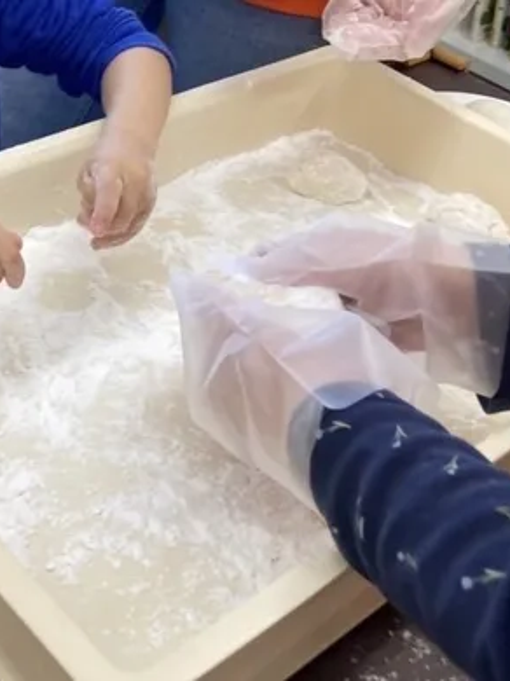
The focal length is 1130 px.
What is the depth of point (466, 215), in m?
0.80
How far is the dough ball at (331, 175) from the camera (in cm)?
81.5
